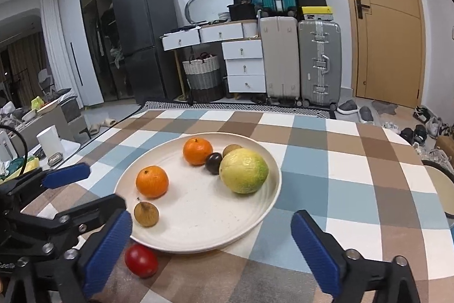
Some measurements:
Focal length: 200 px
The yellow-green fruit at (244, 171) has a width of 2.2 inches.
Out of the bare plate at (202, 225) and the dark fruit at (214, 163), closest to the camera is the bare plate.
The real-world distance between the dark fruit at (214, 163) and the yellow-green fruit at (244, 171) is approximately 2.7 inches.
